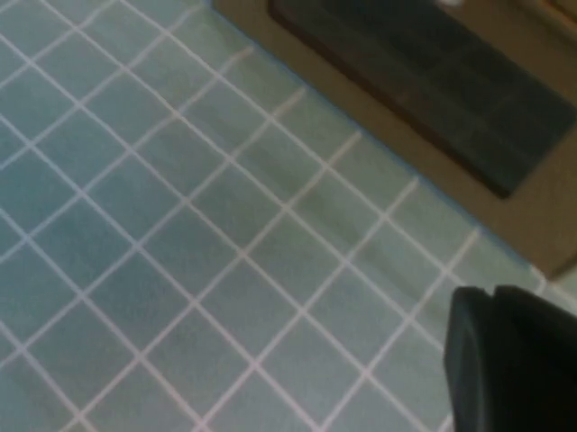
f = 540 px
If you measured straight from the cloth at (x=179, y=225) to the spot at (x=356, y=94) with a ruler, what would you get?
140 mm

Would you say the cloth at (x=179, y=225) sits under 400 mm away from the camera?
Yes

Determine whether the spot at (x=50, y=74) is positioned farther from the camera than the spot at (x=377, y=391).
Yes

